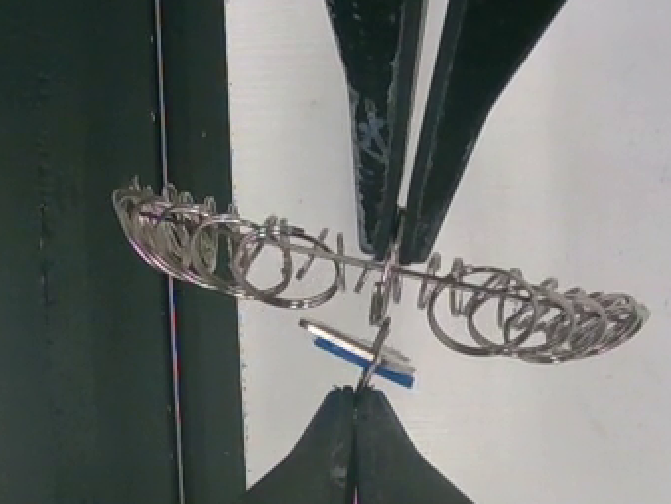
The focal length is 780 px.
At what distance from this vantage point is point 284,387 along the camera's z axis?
0.402 metres

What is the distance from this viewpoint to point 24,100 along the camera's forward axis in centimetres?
41.1

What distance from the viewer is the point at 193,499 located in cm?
40.1

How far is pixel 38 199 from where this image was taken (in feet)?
1.337

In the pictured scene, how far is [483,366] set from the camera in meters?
0.401

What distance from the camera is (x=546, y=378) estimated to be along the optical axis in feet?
1.311

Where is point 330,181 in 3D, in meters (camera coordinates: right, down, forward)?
(-0.002, -0.036, 0.409)

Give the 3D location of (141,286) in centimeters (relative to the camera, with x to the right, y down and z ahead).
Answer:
(-10.0, 1.9, 40.5)

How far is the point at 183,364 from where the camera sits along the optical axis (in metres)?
0.405

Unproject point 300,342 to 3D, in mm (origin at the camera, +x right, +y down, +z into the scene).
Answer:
(-18, 48, 404)

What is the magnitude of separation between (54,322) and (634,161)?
0.314 metres

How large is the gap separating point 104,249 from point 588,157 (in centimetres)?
25.7

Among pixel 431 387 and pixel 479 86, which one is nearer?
pixel 479 86

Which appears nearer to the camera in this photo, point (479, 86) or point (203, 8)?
point (479, 86)

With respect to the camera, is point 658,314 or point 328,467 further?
point 658,314

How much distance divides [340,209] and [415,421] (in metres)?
0.118

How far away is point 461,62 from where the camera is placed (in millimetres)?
109

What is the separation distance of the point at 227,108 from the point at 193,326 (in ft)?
0.379

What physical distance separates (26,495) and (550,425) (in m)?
0.276

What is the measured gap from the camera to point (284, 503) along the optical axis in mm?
89

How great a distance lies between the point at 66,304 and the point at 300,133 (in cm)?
15.0
